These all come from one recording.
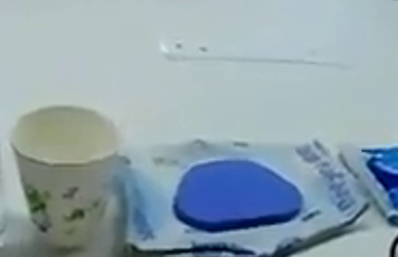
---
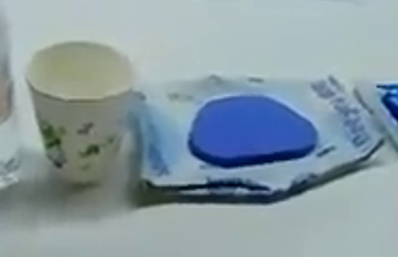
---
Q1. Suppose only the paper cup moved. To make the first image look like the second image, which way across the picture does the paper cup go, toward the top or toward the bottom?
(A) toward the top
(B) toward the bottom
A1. A

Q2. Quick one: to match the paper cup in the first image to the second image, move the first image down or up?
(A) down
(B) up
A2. B

